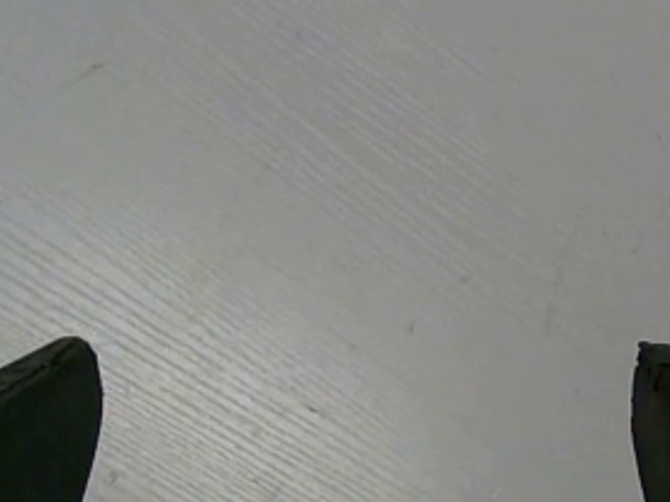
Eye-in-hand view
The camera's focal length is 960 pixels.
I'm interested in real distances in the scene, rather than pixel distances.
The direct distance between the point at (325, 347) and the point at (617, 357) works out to 5.3 inches.
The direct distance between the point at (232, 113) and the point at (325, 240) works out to 2.4 inches.
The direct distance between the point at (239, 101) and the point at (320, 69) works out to 1.5 inches.
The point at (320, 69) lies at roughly 15.4 inches from the camera.
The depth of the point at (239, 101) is 14.8 inches.
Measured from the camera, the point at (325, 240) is 14.7 inches away.
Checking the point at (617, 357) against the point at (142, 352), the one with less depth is the point at (142, 352).
